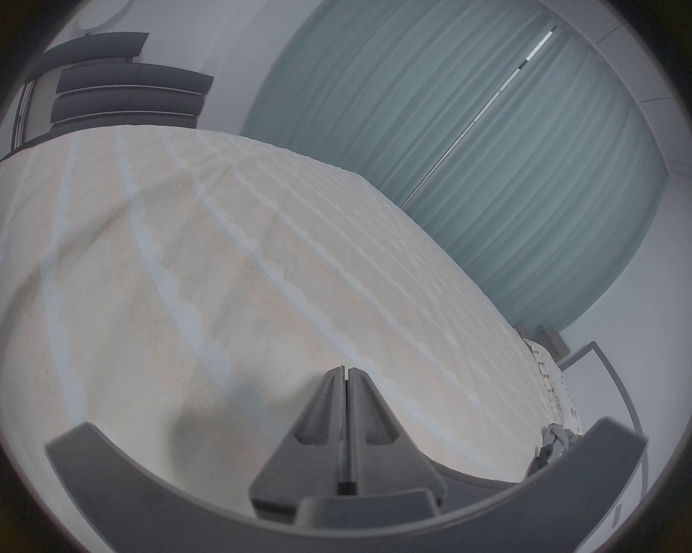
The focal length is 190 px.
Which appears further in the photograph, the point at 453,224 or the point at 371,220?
the point at 453,224

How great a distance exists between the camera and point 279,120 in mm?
1370

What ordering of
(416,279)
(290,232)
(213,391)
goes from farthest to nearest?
(416,279) → (290,232) → (213,391)

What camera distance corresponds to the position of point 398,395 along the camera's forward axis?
136 millimetres

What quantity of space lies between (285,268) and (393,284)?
0.529ft

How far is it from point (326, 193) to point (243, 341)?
1.167 feet

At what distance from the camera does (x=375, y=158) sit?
1.173 metres

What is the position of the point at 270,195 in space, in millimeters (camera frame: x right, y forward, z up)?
(-105, 238, 114)

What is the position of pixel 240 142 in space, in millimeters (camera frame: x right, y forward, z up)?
(-228, 317, 292)

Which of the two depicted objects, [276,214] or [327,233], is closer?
[276,214]

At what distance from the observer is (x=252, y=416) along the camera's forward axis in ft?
0.247

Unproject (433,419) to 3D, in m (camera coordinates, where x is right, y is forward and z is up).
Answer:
(0.079, 0.134, -0.130)

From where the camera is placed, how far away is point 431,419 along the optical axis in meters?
0.133

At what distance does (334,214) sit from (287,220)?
0.122 meters

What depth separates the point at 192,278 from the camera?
10.2cm

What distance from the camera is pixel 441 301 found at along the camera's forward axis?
1.126 feet

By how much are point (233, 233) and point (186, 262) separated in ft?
0.181

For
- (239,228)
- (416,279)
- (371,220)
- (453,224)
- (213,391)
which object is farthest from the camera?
(453,224)

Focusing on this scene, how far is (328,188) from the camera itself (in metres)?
0.414

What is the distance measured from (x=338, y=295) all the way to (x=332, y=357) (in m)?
0.065

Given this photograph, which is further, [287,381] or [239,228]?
[239,228]

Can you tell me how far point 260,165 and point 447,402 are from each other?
0.448 m

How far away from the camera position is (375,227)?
41.1 centimetres
